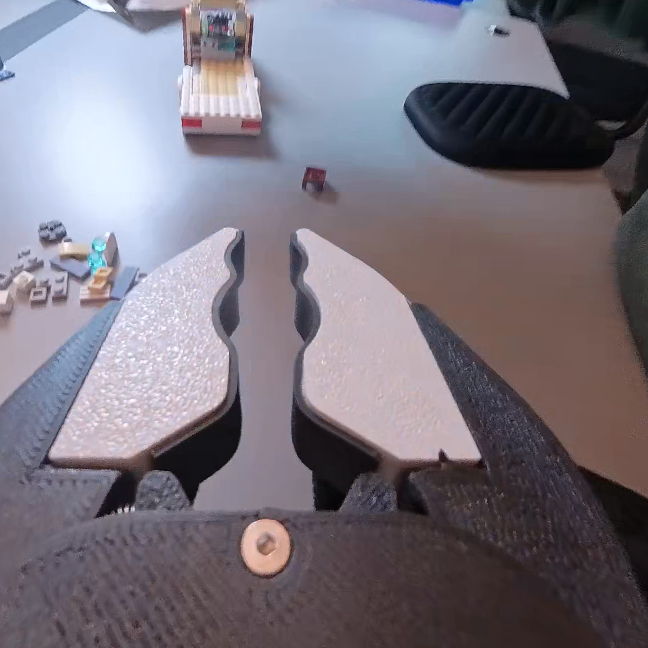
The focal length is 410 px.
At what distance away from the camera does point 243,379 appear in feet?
0.703

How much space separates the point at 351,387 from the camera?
79mm

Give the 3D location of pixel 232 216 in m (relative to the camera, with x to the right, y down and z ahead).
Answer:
(-0.065, -0.077, 0.274)

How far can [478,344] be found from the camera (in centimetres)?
25.9

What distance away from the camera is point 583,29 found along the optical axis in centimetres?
106.9

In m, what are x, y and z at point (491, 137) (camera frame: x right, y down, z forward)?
(0.141, -0.166, 0.361)

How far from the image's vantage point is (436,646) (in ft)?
0.164

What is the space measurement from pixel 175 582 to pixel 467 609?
0.105ft

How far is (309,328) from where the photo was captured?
103 millimetres

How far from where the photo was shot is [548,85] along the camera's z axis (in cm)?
48.6

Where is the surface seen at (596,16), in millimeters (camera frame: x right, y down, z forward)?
(209, -243, 321)

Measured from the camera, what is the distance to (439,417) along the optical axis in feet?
0.250

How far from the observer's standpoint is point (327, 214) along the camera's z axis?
29.4 centimetres
